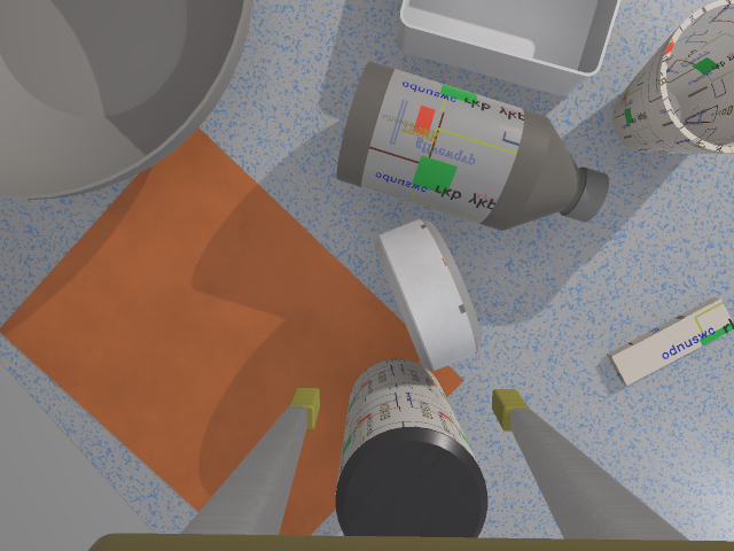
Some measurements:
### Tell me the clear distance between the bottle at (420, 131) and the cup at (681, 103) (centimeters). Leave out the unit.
3.1

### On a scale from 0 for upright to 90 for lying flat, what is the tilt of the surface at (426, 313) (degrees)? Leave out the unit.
86

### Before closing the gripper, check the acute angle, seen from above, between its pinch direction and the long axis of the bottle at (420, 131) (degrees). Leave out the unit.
17

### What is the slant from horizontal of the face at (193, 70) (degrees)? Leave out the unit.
31

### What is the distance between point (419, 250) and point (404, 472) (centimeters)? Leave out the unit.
10.4

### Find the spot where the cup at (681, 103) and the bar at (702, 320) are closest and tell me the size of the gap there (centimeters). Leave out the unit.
10.3

